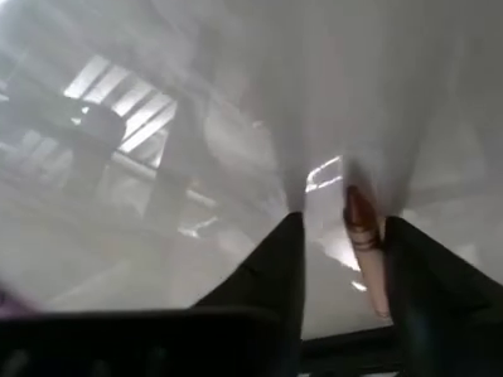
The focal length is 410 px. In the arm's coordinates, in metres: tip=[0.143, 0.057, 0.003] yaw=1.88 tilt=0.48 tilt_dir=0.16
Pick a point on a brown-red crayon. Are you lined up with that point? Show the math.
Brown-red crayon: pixel (362, 238)
Spot straight below the gripper: (346, 219)
Error right in the picture ≈ 0.005 m
Error up in the picture ≈ -0.002 m
Picture right, in the arm's axes = (cos(yaw), sin(yaw)) = (cos(1.88), sin(1.88)) = (-0.304, 0.953)
Picture up, in the arm's axes = (-sin(yaw), cos(yaw)) = (-0.953, -0.304)
Move = error right × picture right + error up × picture up = 0.005 × (-0.304, 0.953) + (-0.002) × (-0.953, -0.304) = (0.000, 0.005) m
New position = tip + move = (0.143, 0.057) + (0.000, 0.005) = (0.143, 0.062) m
Length of the move = √(0.000² + 0.005²) = 0.005 m
Lined up (within 0.02 m)? 0.005 < 0.02, so yes
